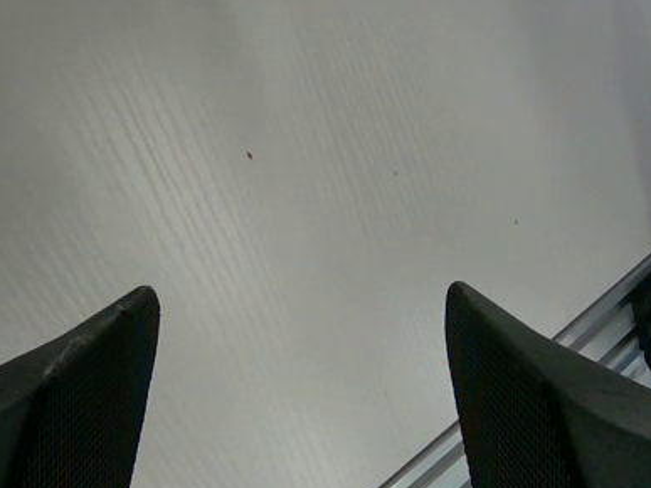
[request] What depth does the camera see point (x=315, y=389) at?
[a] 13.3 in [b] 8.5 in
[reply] a
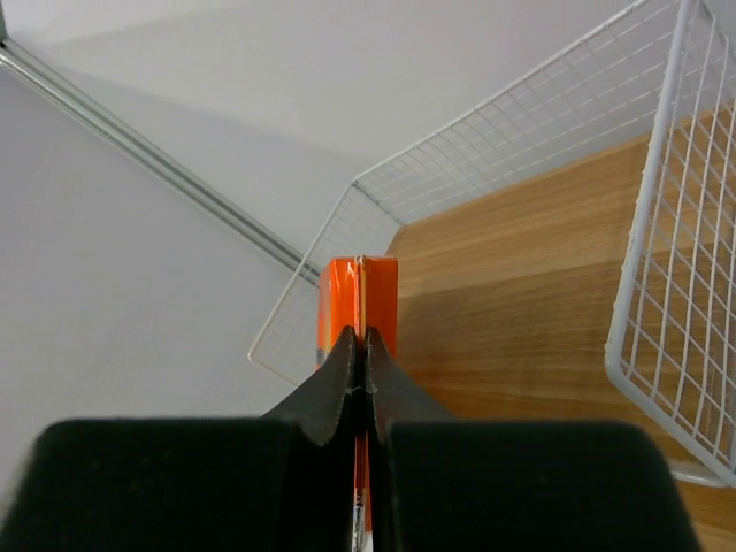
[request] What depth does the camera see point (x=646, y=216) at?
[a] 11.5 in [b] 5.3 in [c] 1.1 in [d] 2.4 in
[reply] b
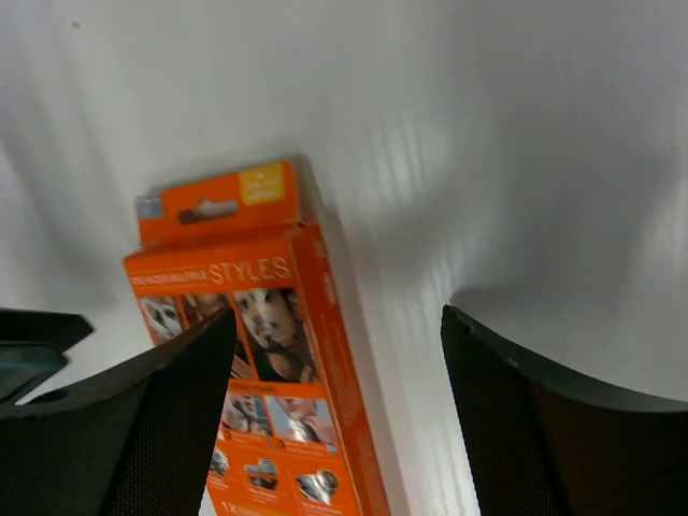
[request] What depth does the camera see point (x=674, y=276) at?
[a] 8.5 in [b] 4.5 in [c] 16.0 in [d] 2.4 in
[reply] b
